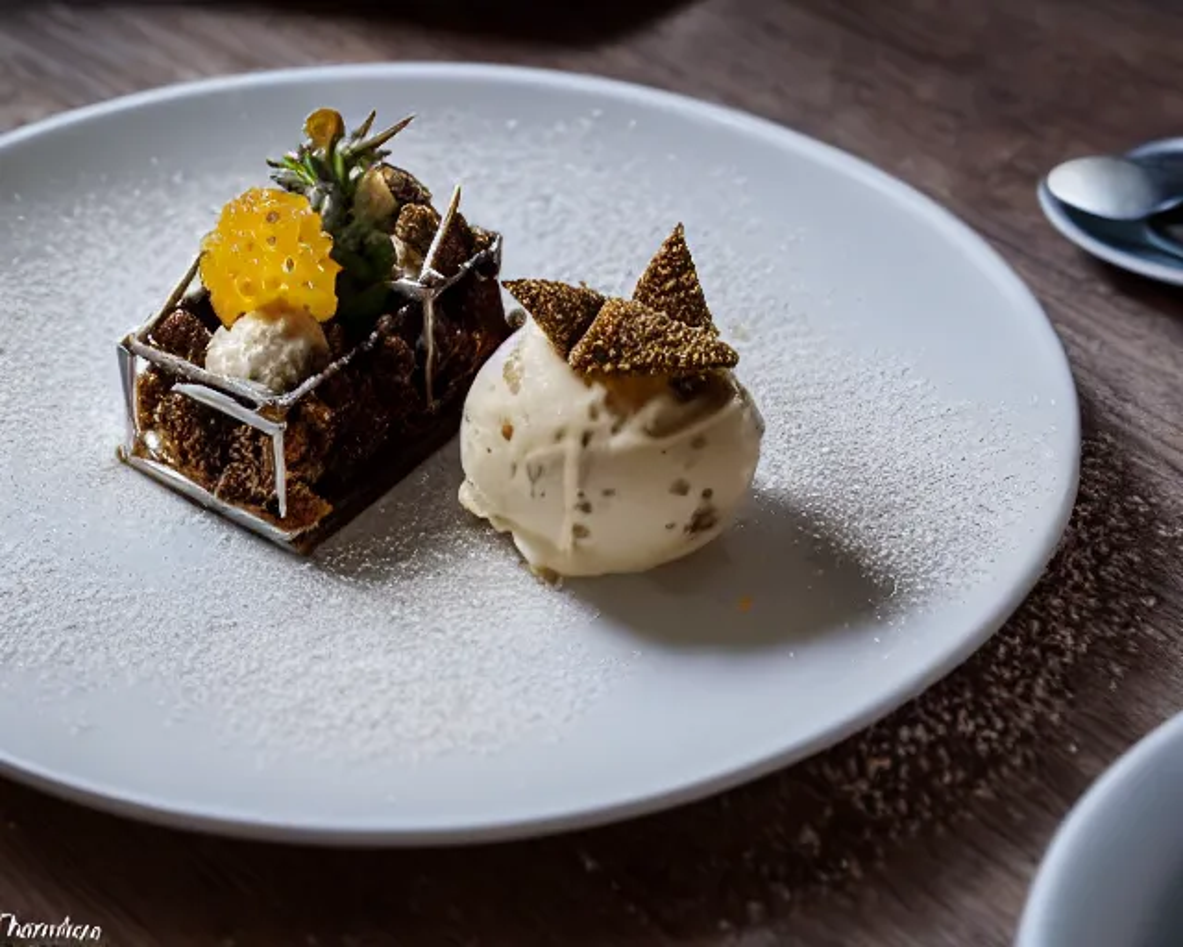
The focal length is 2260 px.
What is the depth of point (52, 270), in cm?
48.1
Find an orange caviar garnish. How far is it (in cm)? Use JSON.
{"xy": [268, 258], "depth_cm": 42.2}
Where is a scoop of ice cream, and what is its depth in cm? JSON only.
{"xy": [601, 461], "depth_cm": 41.0}
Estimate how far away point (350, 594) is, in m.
0.41
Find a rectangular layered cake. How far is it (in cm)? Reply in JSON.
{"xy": [315, 343], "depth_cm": 42.7}
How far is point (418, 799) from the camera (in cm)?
37.0
